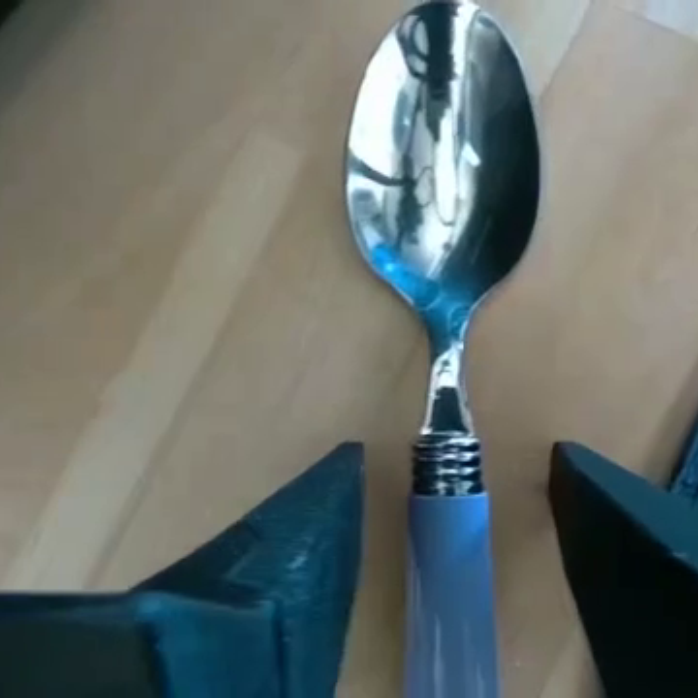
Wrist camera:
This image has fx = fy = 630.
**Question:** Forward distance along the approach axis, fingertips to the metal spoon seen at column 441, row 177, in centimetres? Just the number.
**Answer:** 1.6

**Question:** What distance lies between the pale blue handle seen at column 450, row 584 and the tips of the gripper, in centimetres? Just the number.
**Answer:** 2.0

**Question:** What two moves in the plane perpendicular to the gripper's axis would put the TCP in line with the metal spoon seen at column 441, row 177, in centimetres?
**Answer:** 0.3 left; 4.7 up

